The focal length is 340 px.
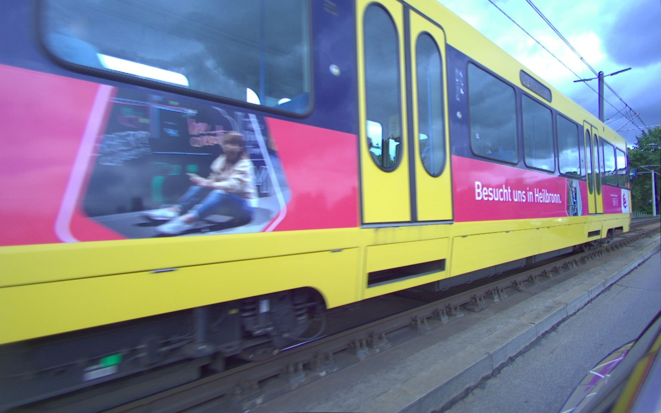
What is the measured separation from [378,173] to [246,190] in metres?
1.14

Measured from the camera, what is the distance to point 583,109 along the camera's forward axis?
24.1 ft

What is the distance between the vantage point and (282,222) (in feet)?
7.38

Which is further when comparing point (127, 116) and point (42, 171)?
point (127, 116)

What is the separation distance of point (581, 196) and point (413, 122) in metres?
5.77

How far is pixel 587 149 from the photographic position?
723 cm

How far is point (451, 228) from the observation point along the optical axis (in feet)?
11.8

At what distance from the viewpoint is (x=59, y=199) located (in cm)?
148

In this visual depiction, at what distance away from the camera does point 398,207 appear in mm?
3032

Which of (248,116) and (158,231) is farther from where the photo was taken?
(248,116)

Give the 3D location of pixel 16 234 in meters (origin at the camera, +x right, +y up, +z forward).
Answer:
(-1.25, -0.12, 1.38)

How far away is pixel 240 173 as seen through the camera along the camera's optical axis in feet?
6.86

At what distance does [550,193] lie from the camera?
5.65 m

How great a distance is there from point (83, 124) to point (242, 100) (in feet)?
2.63

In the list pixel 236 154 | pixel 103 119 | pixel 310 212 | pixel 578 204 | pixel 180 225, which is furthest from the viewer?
pixel 578 204

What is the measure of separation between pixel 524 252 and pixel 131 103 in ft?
17.3

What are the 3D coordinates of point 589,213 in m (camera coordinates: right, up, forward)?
(5.61, -0.23, 7.26)

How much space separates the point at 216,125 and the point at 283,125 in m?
0.49

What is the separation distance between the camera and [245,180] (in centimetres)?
207

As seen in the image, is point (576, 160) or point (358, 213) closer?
point (358, 213)

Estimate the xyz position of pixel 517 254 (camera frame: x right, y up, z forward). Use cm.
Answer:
(271, -71, 485)

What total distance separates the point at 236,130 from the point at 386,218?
146cm

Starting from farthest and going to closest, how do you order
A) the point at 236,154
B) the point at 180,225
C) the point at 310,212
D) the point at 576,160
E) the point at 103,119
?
the point at 576,160, the point at 310,212, the point at 236,154, the point at 180,225, the point at 103,119
